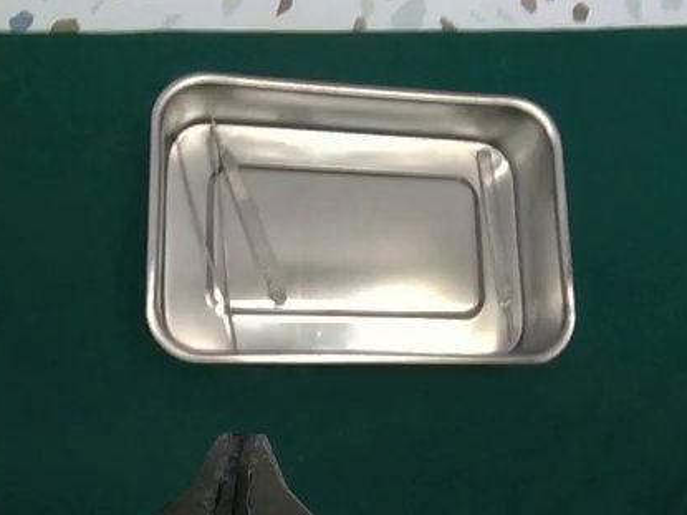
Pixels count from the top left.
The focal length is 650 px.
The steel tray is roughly 16.3 centimeters across.
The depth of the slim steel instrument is 39.1 centimeters.
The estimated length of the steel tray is 24.6 centimeters.
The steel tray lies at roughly 38.7 centimeters from the camera.
